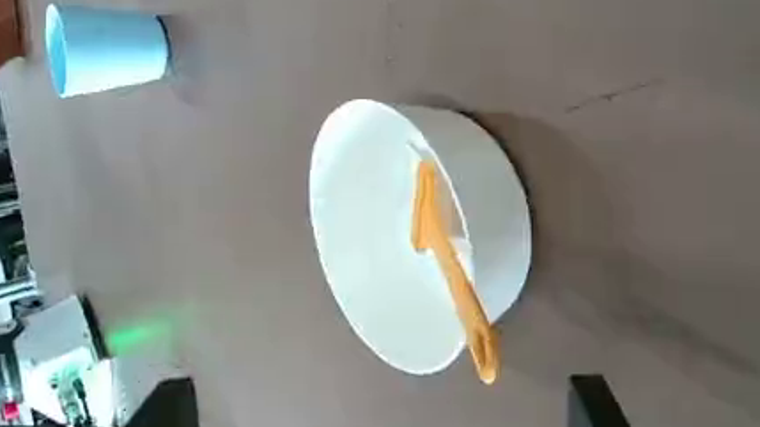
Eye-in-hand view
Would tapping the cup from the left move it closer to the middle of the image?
yes
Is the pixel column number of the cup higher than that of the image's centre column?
no
